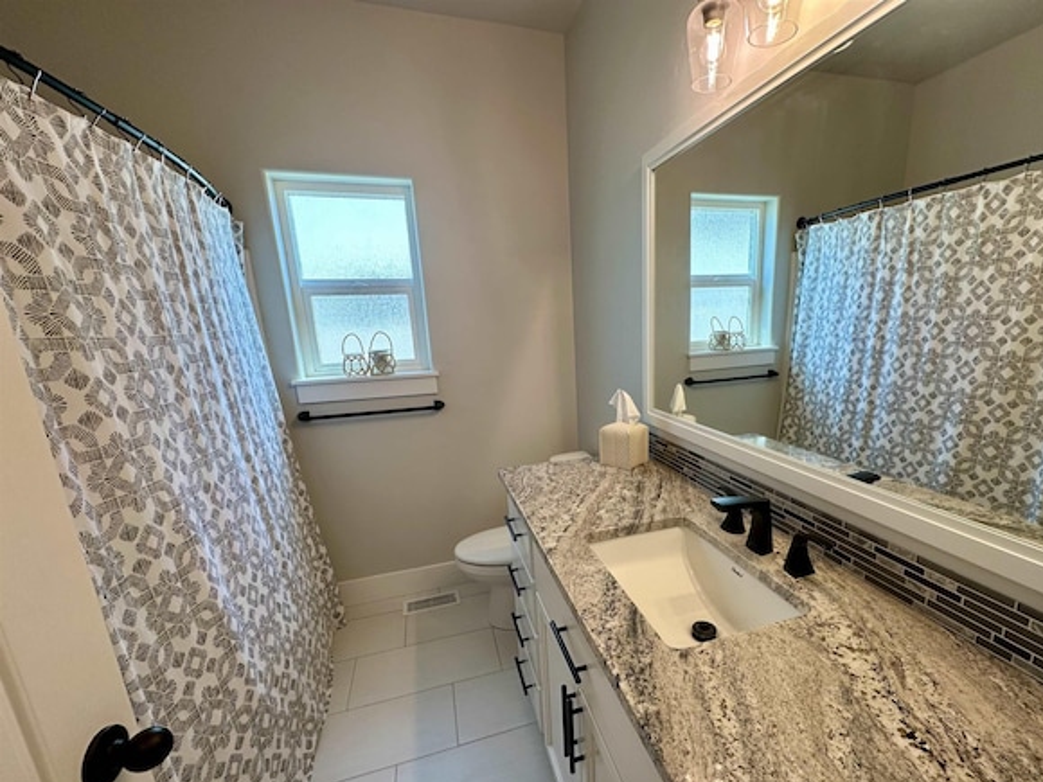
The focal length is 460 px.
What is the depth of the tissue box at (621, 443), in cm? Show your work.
Opposite edges: (598, 444), (649, 444)
Actual size: about 18.9 cm
Size in the image = 649 - 598 = 51 px
Distance = focal length * actual size / size in the image = 460 * 18.9 / 51 = 170.5 cm
